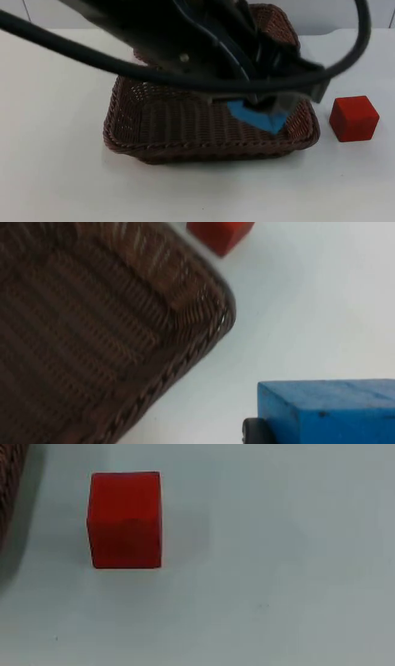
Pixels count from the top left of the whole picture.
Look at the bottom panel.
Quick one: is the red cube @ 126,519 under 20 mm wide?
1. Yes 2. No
2
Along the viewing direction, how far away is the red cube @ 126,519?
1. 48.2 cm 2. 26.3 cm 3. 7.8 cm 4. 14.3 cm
1
